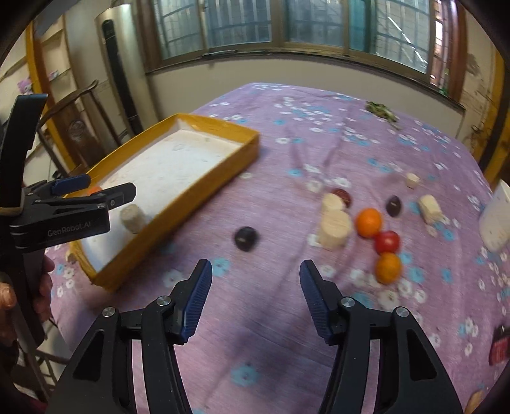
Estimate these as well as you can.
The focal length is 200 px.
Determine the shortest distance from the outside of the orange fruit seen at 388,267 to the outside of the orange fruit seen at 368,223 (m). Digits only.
0.027
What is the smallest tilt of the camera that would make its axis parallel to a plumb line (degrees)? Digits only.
41
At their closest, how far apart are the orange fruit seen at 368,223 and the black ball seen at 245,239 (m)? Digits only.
0.111
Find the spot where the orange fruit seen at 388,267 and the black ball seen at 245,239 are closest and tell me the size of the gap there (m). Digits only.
0.126
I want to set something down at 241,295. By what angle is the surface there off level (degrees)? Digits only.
0
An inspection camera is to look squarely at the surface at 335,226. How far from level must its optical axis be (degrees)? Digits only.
83
